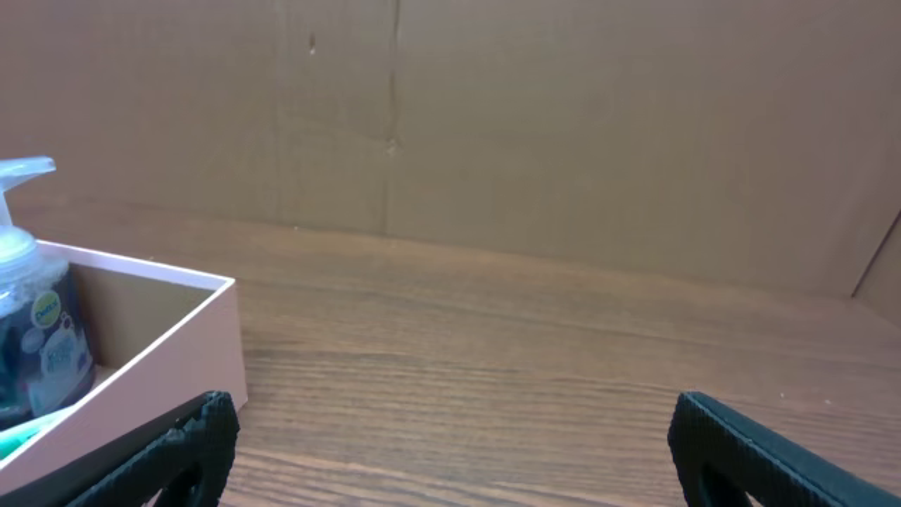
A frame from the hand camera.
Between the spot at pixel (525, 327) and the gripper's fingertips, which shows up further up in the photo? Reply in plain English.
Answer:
In the photo, the spot at pixel (525, 327) appears further up.
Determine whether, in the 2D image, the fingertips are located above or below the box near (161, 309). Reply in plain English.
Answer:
In the 2D image, the fingertips are below the box near (161, 309).
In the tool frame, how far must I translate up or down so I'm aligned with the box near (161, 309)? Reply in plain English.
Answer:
For the arm to point straight at the box near (161, 309), its up/down shift in the gripper's frame is 9.7 cm down.
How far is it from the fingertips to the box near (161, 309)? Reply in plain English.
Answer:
The box near (161, 309) is located 29.9 cm from the end effector's fingertips.
